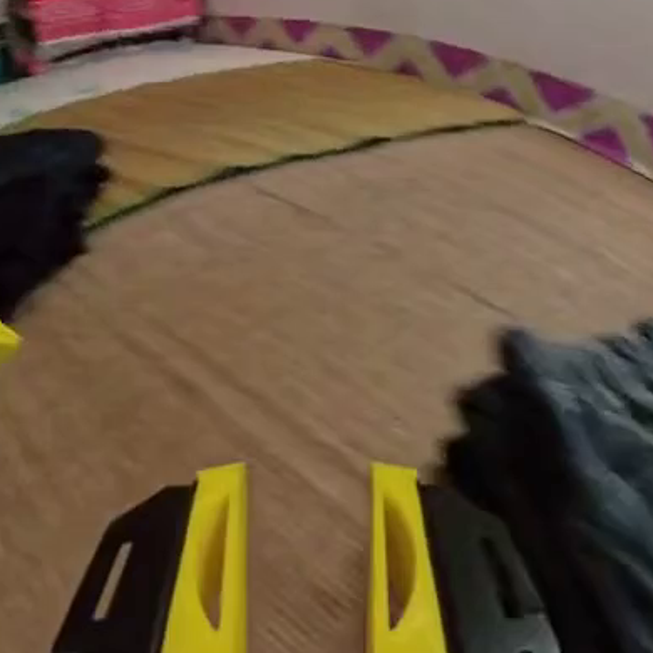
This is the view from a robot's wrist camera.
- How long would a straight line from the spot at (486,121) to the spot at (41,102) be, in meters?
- They're about 1.496 meters apart.
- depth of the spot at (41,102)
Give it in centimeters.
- It's roughly 149.8 centimeters from the lens.
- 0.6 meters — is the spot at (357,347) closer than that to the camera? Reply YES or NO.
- YES.
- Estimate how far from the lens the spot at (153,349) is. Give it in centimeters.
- Around 47.4 centimeters.
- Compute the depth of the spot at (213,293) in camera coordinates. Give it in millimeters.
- 556 millimeters or so.
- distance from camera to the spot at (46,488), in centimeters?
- Somewhere near 33.2 centimeters.
